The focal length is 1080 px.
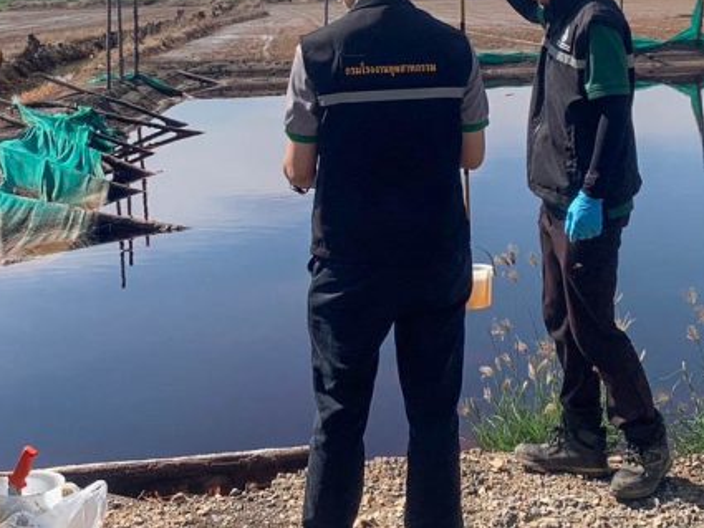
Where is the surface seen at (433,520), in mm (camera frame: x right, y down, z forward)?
(238, 742, 3282)

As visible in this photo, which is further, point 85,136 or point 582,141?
point 85,136

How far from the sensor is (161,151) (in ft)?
53.7

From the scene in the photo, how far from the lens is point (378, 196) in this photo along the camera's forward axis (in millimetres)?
3078

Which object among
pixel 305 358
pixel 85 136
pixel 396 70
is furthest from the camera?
pixel 85 136

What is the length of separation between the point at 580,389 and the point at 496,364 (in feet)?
7.65

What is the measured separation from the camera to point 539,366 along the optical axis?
5.67 metres

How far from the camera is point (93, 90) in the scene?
19.5 meters

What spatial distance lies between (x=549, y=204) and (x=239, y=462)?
1801 mm

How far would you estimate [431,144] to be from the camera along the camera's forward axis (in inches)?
122

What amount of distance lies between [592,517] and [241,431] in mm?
2751

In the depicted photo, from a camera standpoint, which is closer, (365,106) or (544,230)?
(365,106)

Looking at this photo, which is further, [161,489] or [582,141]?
[161,489]

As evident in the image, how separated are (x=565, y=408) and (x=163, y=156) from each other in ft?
41.3

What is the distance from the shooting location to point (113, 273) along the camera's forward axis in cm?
965

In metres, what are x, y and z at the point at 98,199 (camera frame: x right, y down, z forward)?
(-2.81, -0.73, 11.91)

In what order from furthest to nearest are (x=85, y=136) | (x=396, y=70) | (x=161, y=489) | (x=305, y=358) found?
1. (x=85, y=136)
2. (x=305, y=358)
3. (x=161, y=489)
4. (x=396, y=70)

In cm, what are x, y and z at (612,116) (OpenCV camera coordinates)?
(87, -50, 359)

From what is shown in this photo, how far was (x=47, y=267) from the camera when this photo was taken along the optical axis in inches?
394

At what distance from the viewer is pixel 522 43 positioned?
2866 cm

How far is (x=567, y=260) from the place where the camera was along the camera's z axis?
374 cm

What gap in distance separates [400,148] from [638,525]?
1594 millimetres

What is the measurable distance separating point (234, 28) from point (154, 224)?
30597mm
